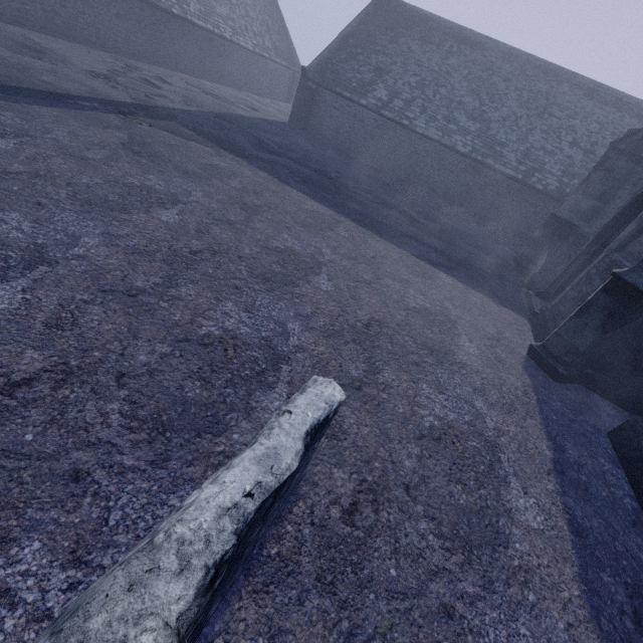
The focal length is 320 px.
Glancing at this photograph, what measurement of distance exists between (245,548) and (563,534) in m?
4.37

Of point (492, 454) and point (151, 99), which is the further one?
point (151, 99)

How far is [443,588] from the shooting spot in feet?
9.66

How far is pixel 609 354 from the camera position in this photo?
22.8ft

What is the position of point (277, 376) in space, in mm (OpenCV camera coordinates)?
(-567, 711, 4172)

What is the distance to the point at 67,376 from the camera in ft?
10.4

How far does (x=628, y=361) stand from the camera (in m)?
6.85

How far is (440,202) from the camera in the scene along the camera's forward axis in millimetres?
18297

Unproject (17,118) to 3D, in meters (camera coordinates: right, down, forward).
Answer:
(-6.79, -4.54, 7.18)

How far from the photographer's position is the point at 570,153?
18531mm

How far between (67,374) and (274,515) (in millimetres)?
2470

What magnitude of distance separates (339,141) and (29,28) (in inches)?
638

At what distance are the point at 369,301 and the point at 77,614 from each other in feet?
20.1

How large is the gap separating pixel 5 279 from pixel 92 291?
0.86 meters

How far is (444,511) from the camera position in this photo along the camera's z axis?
3.55m

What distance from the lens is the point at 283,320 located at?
5.11 metres

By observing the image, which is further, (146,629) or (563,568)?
(563,568)

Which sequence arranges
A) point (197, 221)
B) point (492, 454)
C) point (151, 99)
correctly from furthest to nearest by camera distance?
point (151, 99)
point (197, 221)
point (492, 454)

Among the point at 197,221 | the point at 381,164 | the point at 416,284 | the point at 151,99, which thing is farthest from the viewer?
the point at 381,164

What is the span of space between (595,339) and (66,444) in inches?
328

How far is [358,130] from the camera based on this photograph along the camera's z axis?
68.4 feet

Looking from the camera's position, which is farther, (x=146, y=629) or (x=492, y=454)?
(x=492, y=454)

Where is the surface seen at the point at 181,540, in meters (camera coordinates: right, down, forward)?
(-0.48, 0.74, 1.10)
